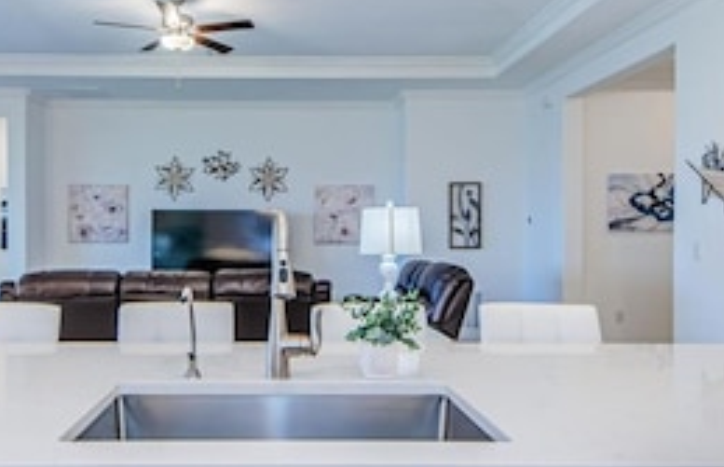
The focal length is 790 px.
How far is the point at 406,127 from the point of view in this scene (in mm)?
7841

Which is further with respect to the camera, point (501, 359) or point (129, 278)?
point (129, 278)

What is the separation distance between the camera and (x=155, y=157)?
8.15m

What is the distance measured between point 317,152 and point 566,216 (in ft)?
8.92

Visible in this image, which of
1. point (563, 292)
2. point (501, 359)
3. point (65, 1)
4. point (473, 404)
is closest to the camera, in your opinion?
point (473, 404)

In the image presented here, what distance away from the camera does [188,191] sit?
8.20m

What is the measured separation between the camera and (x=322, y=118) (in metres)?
8.40

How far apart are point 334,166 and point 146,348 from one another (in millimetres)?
6263

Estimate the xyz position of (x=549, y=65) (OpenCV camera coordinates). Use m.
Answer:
(1.50, -1.38, 6.74)

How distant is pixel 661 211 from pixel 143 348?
6.07 meters

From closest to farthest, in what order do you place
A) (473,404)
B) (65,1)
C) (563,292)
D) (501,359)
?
(473,404), (501,359), (65,1), (563,292)

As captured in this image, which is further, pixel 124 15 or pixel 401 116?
pixel 401 116

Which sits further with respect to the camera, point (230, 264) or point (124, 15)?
point (230, 264)

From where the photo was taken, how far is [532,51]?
240 inches

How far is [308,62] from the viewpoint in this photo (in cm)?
688

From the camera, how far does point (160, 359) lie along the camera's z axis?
6.72ft

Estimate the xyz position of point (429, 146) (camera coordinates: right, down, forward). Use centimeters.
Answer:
(61, -85, 785)

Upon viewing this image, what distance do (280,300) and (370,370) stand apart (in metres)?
0.27

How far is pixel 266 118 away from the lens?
831 centimetres

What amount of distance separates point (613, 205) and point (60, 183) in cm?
544

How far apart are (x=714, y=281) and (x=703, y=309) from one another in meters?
0.20

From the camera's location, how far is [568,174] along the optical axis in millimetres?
6968

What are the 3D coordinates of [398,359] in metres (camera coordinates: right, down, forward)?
(0.08, 0.31, 1.95)
